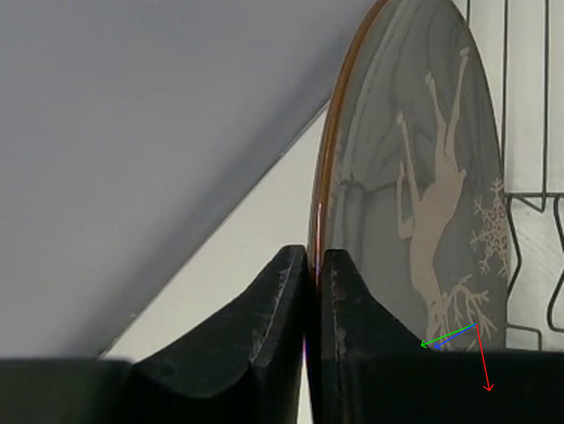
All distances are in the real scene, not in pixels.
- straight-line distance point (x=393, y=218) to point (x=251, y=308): 7.6 cm
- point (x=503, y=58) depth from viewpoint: 44.4 cm
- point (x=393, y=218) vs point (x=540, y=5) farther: point (x=540, y=5)
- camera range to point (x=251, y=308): 10.2 cm
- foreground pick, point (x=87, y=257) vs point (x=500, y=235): point (x=500, y=235)
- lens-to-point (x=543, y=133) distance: 41.9 cm
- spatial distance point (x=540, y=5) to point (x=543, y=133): 11.0 cm
